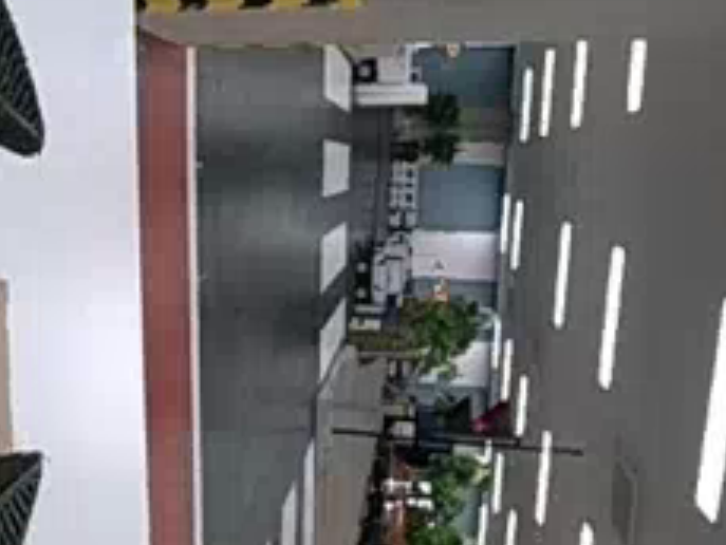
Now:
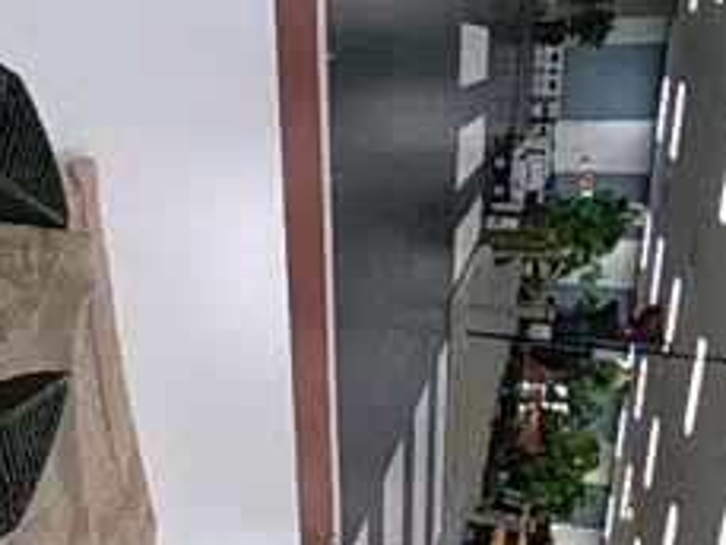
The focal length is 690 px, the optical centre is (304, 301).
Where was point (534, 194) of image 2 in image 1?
[394, 297]
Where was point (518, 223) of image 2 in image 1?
[380, 324]
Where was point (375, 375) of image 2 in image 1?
[242, 474]
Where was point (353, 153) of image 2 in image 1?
[220, 256]
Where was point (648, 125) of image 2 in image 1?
[493, 236]
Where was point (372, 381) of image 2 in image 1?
[239, 480]
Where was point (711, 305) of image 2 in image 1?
[553, 401]
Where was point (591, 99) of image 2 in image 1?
[443, 212]
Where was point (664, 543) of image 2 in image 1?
out of view
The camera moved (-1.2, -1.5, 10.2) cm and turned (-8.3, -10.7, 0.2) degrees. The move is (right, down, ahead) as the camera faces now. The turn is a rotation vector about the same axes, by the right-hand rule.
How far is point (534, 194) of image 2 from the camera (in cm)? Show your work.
In image 1: (394, 297)
Lens distortion: small
Without the rotation = (394, 297) rotated by (8.3, 10.7, -0.2) degrees = (532, 193)
Disparity in x = 532 - 534 = -2 px, too small to triangulate
Depth: about 902.3 cm
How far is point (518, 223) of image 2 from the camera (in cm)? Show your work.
In image 1: (380, 324)
Lens distortion: small
Without the rotation = (380, 324) rotated by (8.3, 10.7, -0.2) degrees = (516, 222)
Disparity in x = 516 - 518 = -2 px, too small to triangulate
Depth: about 899.3 cm
